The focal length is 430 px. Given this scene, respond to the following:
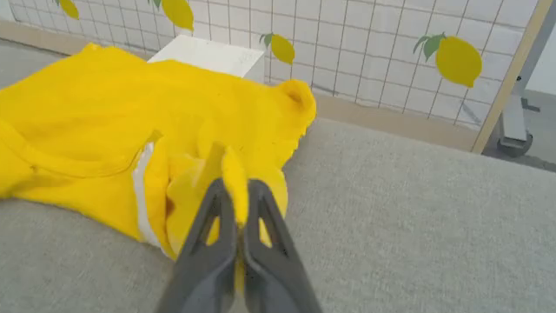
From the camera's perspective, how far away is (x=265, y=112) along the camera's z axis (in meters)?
0.382

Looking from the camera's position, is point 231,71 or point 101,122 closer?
point 101,122

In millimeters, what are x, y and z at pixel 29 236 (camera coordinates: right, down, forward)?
(-169, 56, 274)

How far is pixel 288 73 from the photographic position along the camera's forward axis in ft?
3.045

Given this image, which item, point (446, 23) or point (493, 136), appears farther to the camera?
point (493, 136)

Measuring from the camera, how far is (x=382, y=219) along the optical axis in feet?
1.013

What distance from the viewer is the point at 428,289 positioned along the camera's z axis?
0.882 feet

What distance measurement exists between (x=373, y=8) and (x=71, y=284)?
2.304 ft

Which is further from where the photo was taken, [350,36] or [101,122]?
[350,36]

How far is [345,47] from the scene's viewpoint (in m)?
0.855

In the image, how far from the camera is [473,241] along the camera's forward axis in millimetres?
301

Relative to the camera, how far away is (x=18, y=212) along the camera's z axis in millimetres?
290

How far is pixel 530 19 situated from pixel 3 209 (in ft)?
2.531

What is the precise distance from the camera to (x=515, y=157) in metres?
0.873

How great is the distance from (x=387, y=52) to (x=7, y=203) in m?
0.706

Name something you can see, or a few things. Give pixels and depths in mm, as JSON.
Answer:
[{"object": "white box", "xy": [206, 54], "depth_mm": 915}]

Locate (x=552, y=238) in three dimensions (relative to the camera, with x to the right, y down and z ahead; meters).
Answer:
(0.183, 0.055, 0.309)

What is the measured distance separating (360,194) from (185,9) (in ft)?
2.437
